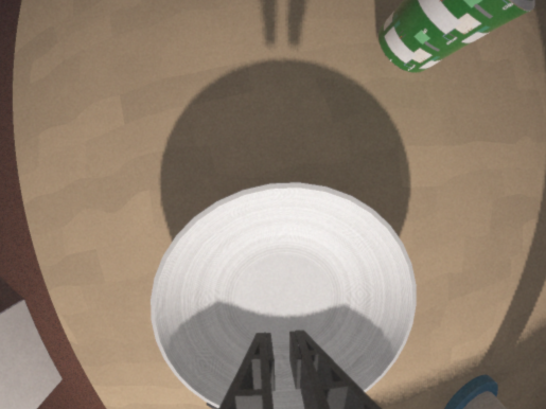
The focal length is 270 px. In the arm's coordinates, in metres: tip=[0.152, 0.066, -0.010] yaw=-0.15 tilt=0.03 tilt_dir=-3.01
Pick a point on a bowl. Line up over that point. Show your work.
Bowl: pixel (281, 288)
Where the gripper would land: (272, 282)
Gap right in the image ≈ 0.007 m
Gap up in the image ≈ -0.006 m
Image right, in the arm's axes = (cos(yaw), sin(yaw)) = (cos(-0.15), sin(-0.15)) = (0.989, -0.149)
Image up, in the arm's axes = (-sin(yaw), cos(yaw)) = (0.149, 0.989)
Move = gap right × image right + gap up × image up = 0.007 × (0.989, -0.149) + (-0.006) × (0.149, 0.989) = (0.006, -0.007) m
Target = tip + move = (0.152, 0.066) + (0.006, -0.007) = (0.158, 0.059) m
Distance to move = √(0.006² + (-0.007)²) = 0.009 m
Lined up before moving (within 0.02 m)? 0.009 < 0.02, so yes
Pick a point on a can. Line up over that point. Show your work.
Can: pixel (445, 23)
Where the gripper would land: (272, 282)
Gap right in the image ≈ 0.108 m
Gap up in the image ≈ 0.176 m
Image right, in the arm's axes = (cos(yaw), sin(yaw)) = (cos(-0.15), sin(-0.15)) = (0.989, -0.149)
Image up, in the arm's axes = (-sin(yaw), cos(yaw)) = (0.149, 0.989)
Move = gap right × image right + gap up × image up = 0.108 × (0.989, -0.149) + 0.176 × (0.149, 0.989) = (0.133, 0.158) m
Target = tip + move = (0.152, 0.066) + (0.133, 0.158) = (0.285, 0.224) m
Distance to move = √(0.133² + 0.158²) = 0.207 m
Lined up before moving (within 0.02 m)? 0.207 ≥ 0.02, so no
